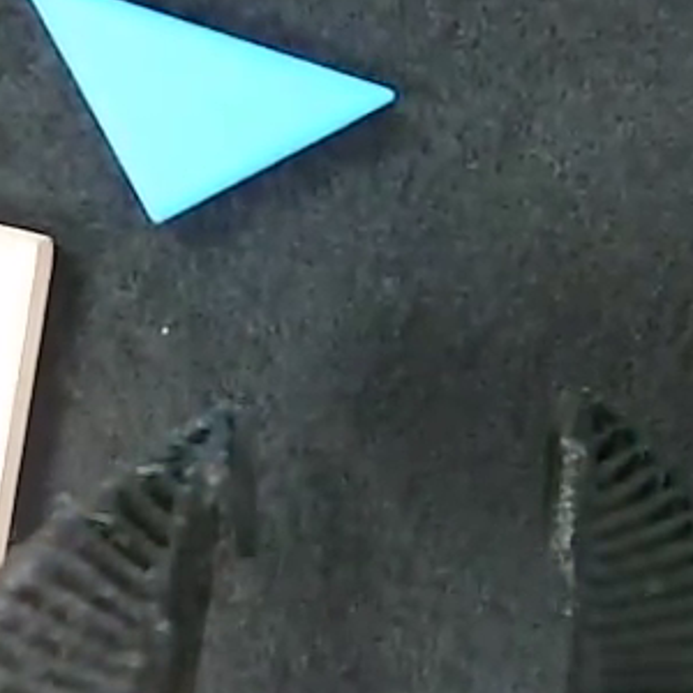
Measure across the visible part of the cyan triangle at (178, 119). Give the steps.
Physical span ≈ 2.4 cm
Edge pixels: (148, 213), (209, 29)
Span in the image = √((209 − 148)² + (213 − 29)²) = 194 px
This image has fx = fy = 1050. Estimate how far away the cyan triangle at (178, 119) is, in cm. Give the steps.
Depth = focal length × physical span ÷ span in the image = 1050 × 2.4 ÷ 194 = 13.0 cm
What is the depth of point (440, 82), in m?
0.139
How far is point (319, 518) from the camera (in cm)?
14.6
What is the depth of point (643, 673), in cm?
8.9
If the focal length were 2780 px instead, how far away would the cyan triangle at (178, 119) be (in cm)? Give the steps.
Depth = focal length × physical span ÷ span in the image = 2780 × 2.4 ÷ 194 = 34.4 cm
